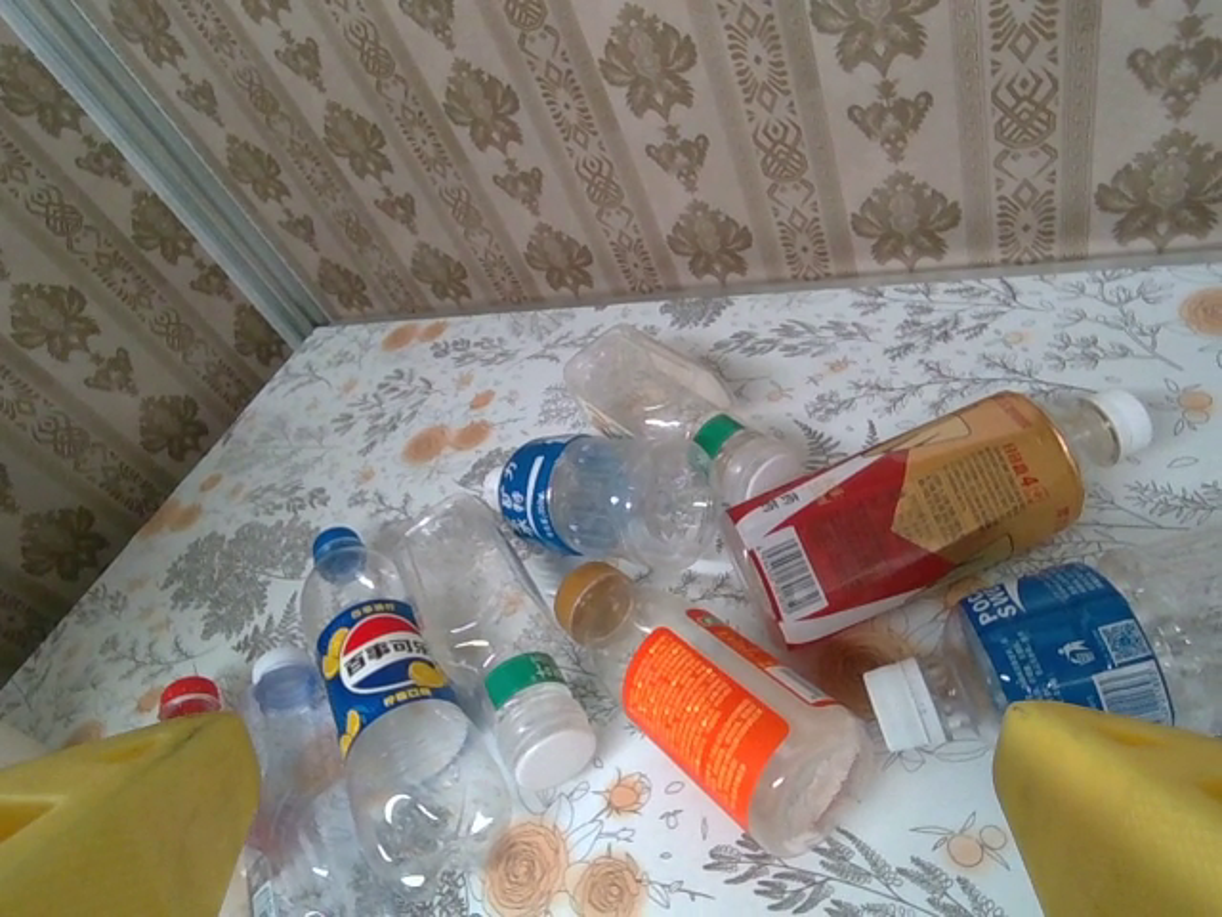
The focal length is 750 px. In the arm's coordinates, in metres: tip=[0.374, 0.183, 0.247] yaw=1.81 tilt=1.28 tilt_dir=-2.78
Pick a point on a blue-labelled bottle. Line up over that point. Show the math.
Blue-labelled bottle: at (426, 784)
Spot straight below the gripper: below the picture
Offset right in the picture ≈ -0.158 m
Offset up in the picture ≈ 0.090 m
Picture right, in the arm's axes = (cos(yaw), sin(yaw)) = (cos(1.81), sin(1.81)) = (-0.237, 0.972)
Picture up, in the arm's axes = (-sin(yaw), cos(yaw)) = (-0.972, -0.237)
Move = offset right · picture right + offset up · picture up = -0.158 · (-0.237, 0.972) + 0.090 · (-0.972, -0.237) = (-0.050, -0.175) m
New position = tip + move = (0.374, 0.183) + (-0.050, -0.175) = (0.324, 0.008) m
Length of the move = √((-0.050)² + (-0.175)²) = 0.182 m
Lined up before moving (within 0.02 m)? 0.182 ≥ 0.02, so no
